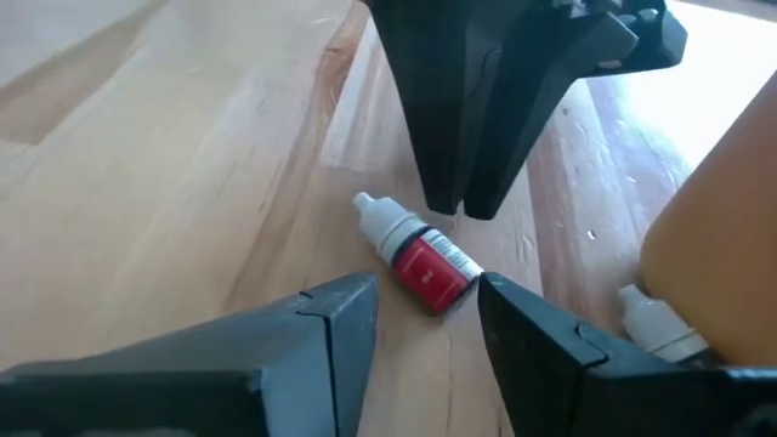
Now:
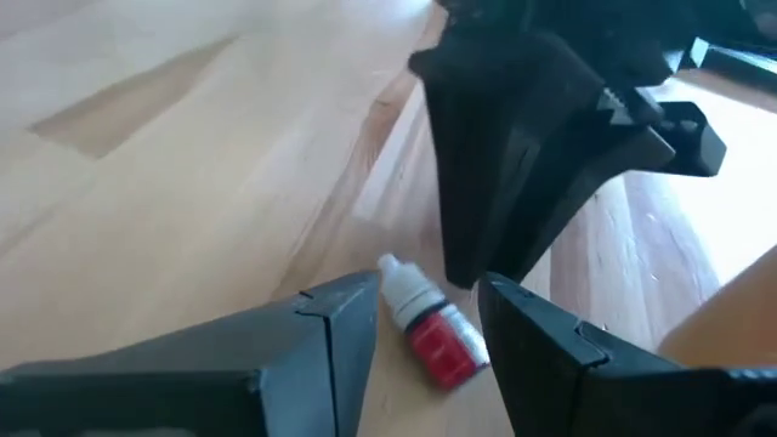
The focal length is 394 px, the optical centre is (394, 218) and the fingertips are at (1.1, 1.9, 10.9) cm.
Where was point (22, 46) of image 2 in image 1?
out of view
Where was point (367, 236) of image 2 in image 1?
[338, 181]
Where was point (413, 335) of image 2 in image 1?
[400, 264]
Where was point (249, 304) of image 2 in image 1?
[224, 275]
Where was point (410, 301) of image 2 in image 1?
[392, 232]
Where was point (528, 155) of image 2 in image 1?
[491, 57]
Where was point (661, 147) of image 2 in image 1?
[623, 33]
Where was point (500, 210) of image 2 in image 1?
[470, 127]
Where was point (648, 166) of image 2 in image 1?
[614, 59]
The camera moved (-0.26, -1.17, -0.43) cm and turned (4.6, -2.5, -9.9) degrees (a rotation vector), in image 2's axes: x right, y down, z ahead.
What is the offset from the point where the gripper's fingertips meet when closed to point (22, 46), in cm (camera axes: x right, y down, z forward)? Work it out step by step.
Match in image 1: out of view, so can't triangulate
Depth ≈ 17.4 cm
Right of the camera ≈ -16.6 cm
Down from the camera ≈ -7.7 cm
From the fingertips = (right, down, depth) - fingertips = (-16.6, -7.7, 17.4) - (1.1, 1.9, 10.9) = (-17.7, -9.6, 6.5) cm
Would the fingertips close on that exact spot? no
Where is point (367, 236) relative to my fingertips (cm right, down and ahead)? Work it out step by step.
Match in image 1: (338, 181)
Lens distortion: small
With the camera's turn undone = (338, 181) rotated by (-4.6, 2.5, 9.9) degrees = (360, 205)
Disparity in y = 205 - 236 = -31 px
Pixels from centre = 205 - 218 = -13 px
Depth = (focal length * move down - pixels from centre * move ahead) / disparity = (394 * (-1.17) - (-13) * (-0.43)) / (-31) = (-460.98 - 5.59) / (-31) = -466.57 / (-31) = 15.1 cm
Right of the camera = (x - centre x) * depth / focal length = (367 - 394) * 15.1 / 394 = -1.0 cm
Down from the camera = (y - centre y) * depth / focal length = (236 - 218) * 15.1 / 394 = 0.7 cm
From the fingertips = (right, down, depth) - fingertips = (-1.0, 0.7, 15.1) - (1.1, 1.9, 10.9) = (-2.1, -1.2, 4.2) cm
Would the fingertips close on that exact spot? no
